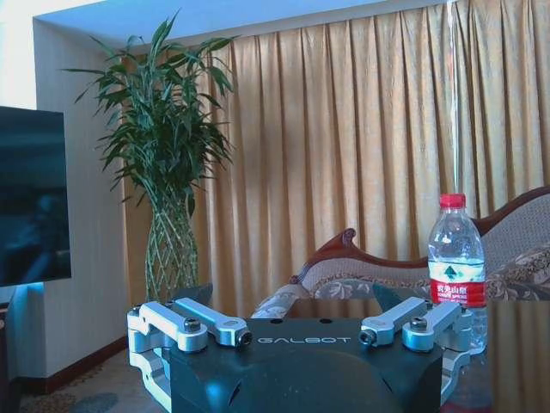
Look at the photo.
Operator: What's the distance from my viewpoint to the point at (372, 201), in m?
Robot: The point at (372, 201) is at a depth of 2.33 meters.
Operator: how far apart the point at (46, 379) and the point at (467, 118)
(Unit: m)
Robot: The Euclidean distance from the point at (46, 379) to the point at (467, 118) measures 3.07 meters.
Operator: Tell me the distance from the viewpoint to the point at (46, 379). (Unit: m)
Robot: The point at (46, 379) has a depth from the camera of 1.99 meters.
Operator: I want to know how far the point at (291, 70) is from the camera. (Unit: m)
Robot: The camera sees the point at (291, 70) at a depth of 2.46 meters.
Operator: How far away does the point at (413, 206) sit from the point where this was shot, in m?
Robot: In this image, the depth of the point at (413, 206) is roughly 2.29 meters.
